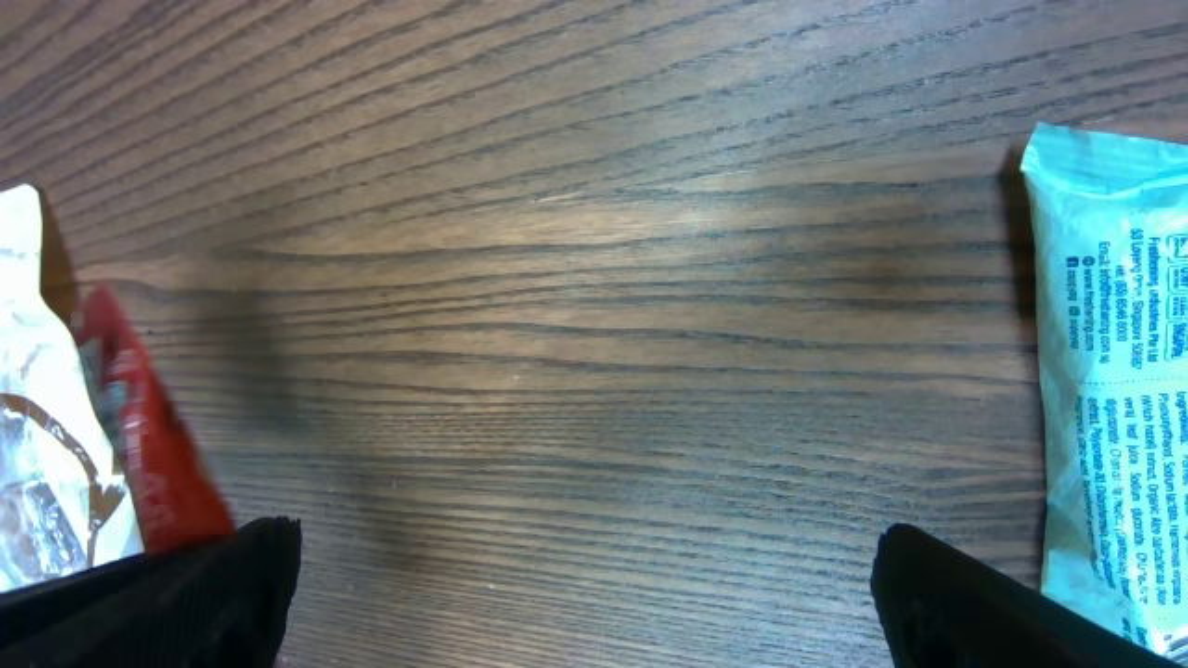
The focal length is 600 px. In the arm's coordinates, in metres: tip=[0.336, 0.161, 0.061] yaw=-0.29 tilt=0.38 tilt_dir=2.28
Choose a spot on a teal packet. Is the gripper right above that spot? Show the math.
Teal packet: pixel (1107, 179)
Where the gripper would land: (673, 409)
Gap right in the picture ≈ 0.078 m
Gap up in the picture ≈ 0.058 m
Picture right, in the arm's axes = (cos(yaw), sin(yaw)) = (cos(-0.29), sin(-0.29)) = (0.958, -0.286)
Picture up, in the arm's axes = (-sin(yaw), cos(yaw)) = (0.286, 0.958)
Move = gap right × picture right + gap up × picture up = 0.078 × (0.958, -0.286) + 0.058 × (0.286, 0.958) = (0.091, 0.033) m
Target = tip + move = (0.336, 0.161) + (0.091, 0.033) = (0.427, 0.194) m
Length of the move = √(0.091² + 0.033²) = 0.097 m
Lined up (within 0.02 m)? 0.097 ≥ 0.02, so no
